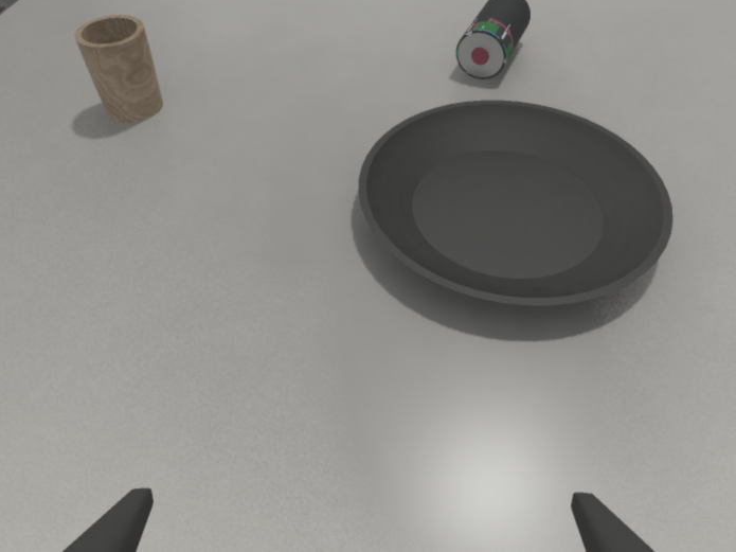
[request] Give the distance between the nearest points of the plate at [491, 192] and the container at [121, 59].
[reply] 14.4 cm
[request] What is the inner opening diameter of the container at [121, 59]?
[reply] 3.1 cm
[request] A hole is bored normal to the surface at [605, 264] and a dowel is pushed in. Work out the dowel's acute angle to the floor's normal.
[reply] 31 deg
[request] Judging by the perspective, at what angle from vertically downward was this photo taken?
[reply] 41 deg
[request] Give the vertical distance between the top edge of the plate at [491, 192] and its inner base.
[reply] 1.5 cm
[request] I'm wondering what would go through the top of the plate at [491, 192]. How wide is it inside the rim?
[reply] 14.3 cm
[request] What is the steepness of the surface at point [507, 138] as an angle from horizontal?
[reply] 30 deg
